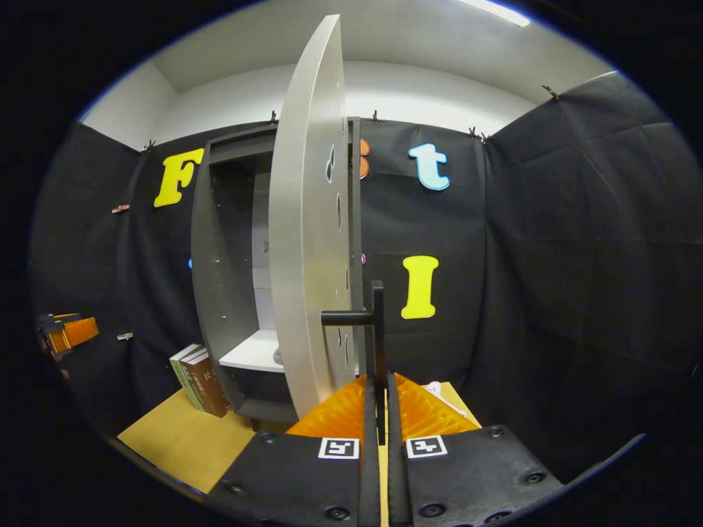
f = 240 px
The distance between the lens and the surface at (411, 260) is 40.7 inches.
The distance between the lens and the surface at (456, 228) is 41.2 inches.
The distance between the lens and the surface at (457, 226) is 41.2 inches.
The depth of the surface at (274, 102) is 35.6 inches.
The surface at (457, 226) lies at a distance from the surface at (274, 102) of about 47.4 inches.
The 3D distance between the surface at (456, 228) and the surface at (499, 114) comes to 41.8 inches.
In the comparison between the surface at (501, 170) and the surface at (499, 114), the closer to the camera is the surface at (501, 170).
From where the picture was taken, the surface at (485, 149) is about 39.1 inches away.
